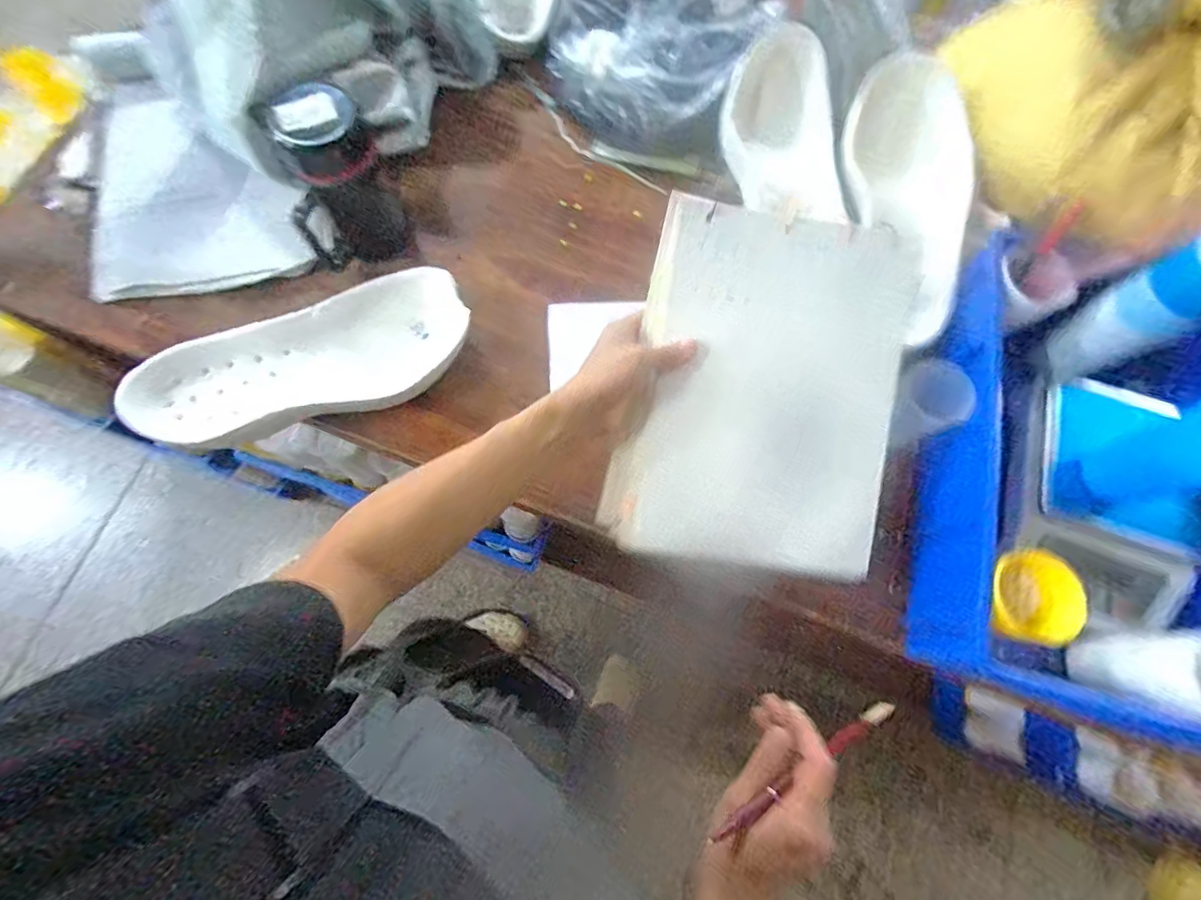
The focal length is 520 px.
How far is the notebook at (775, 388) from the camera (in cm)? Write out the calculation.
Edges: (797, 220), (731, 564)
True span ≈ 30.2 cm
Apparent span = √((797 - 731)² + (564 - 220)²) = 350 px
Depth = focal length · true span / apparent span = 520 · 30.2 / 350 = 44.9 cm
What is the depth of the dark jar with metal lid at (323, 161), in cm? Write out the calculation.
Edges: (290, 87), (397, 257)
True span ≈ 19.4 cm
Apparent span = √((397 - 290)² + (257 - 87)²) = 201 px
Depth = focal length · true span / apparent span = 520 · 19.4 / 201 = 50.2 cm
